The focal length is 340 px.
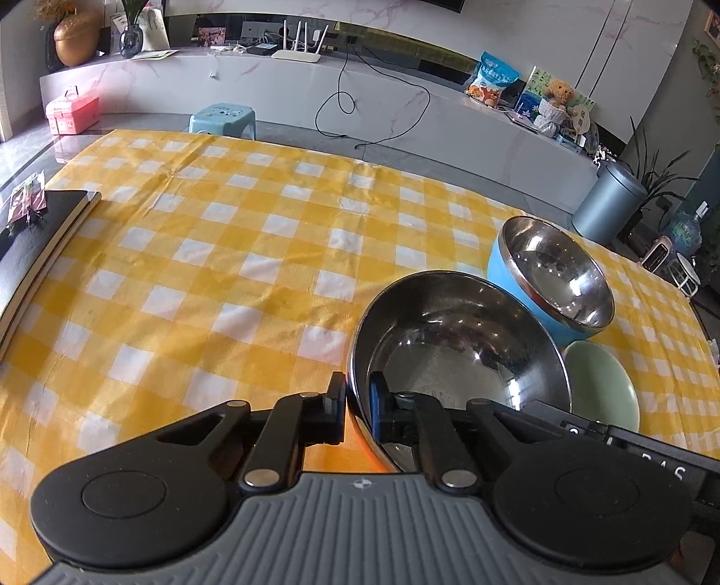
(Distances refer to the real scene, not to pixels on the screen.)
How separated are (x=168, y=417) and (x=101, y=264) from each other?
0.154 metres

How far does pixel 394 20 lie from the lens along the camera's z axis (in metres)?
1.084

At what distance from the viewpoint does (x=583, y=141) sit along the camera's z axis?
1261 mm

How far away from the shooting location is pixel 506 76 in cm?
118.1

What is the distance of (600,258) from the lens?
428 millimetres

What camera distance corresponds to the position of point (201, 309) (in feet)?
0.735

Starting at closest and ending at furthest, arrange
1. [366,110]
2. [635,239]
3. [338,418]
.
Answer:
1. [338,418]
2. [366,110]
3. [635,239]

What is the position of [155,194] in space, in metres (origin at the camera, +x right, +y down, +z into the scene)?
(-0.212, -0.110, 0.288)

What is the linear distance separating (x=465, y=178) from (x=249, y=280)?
1321 millimetres

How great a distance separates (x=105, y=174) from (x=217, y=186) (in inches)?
6.19

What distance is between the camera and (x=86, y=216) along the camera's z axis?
0.804 feet

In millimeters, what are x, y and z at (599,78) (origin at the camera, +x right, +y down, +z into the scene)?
(1194, -1109, 1074)

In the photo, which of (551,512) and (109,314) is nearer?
(551,512)

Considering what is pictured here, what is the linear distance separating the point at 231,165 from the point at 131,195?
12.0cm

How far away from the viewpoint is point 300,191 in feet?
1.100

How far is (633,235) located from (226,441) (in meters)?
2.276

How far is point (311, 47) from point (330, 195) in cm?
129.4

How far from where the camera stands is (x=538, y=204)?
1.407m

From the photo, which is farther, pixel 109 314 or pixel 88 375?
pixel 109 314

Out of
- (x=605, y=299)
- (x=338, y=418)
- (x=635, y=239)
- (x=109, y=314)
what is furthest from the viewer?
(x=635, y=239)

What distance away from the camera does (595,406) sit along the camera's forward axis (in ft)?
0.741

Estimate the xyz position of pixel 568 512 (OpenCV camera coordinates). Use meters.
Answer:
(0.038, 0.038, 0.043)

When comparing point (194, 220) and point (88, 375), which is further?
point (194, 220)
